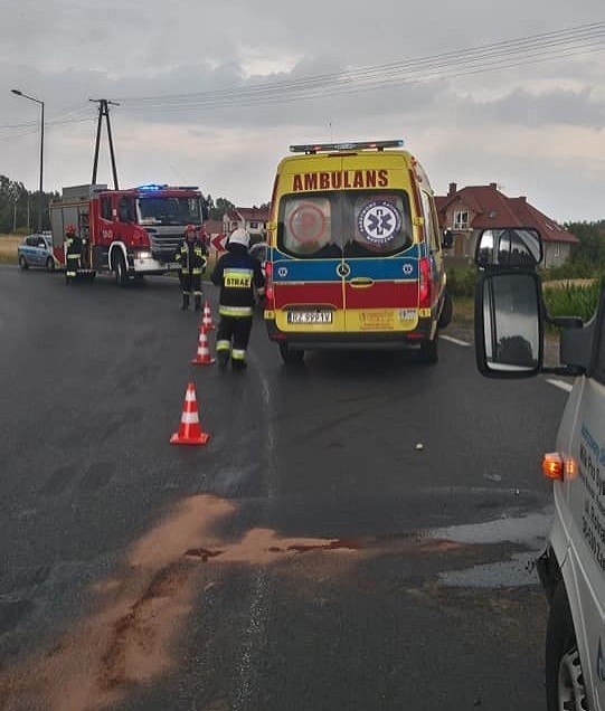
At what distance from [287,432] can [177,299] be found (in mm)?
16799

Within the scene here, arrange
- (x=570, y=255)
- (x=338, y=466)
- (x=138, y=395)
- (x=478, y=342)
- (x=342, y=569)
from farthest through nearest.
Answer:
(x=570, y=255)
(x=138, y=395)
(x=338, y=466)
(x=342, y=569)
(x=478, y=342)

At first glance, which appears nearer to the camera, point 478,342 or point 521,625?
point 478,342

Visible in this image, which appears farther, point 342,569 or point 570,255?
point 570,255

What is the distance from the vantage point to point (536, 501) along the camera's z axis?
605cm

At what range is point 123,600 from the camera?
4.54 m

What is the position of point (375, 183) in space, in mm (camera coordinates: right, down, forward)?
(853, -2015, 11008)

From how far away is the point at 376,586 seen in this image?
4621mm

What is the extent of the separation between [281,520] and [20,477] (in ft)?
7.38

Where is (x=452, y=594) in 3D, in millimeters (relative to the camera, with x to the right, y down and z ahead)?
(719, 1145, 4496)

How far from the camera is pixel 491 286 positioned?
2645mm

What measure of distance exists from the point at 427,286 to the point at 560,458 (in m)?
8.16

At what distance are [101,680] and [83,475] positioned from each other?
3.40m

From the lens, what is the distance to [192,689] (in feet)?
11.8

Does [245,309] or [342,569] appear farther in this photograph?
[245,309]

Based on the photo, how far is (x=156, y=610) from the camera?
440cm

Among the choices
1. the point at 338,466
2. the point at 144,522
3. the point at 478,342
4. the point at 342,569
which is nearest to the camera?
the point at 478,342

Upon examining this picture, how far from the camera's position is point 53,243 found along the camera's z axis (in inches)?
1432

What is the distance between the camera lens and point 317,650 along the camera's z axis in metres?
3.92

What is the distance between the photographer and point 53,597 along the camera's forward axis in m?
4.59

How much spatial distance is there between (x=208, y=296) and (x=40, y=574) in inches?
822

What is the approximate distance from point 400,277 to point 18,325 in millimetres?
10059

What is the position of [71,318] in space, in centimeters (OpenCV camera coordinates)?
(-493, -80, 1998)
